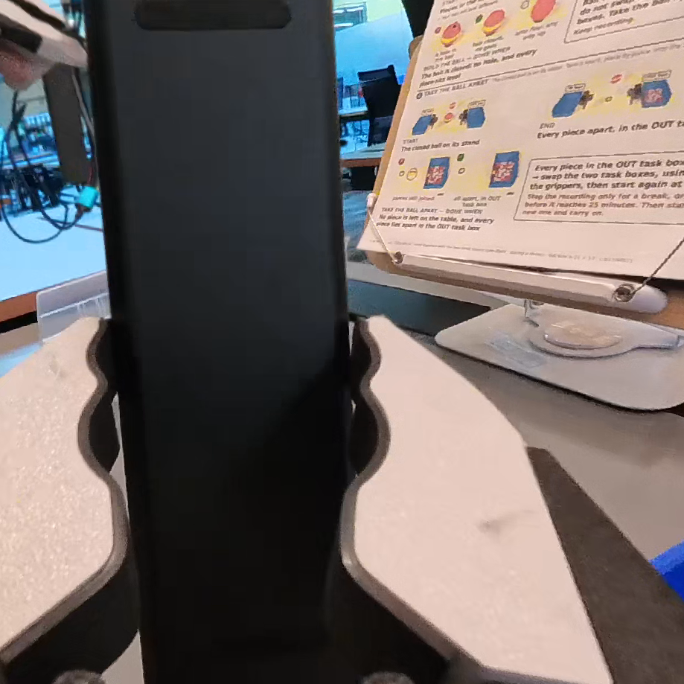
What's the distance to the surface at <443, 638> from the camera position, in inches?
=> Estimated at 2.6in.
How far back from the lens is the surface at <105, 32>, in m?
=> The depth is 0.105m.
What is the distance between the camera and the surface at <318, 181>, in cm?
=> 12.1cm from the camera.
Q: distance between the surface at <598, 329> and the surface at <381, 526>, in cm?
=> Best guess: 56.2cm.
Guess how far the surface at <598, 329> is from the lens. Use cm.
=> It's about 59.7cm away.
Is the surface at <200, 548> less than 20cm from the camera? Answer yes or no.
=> Yes.
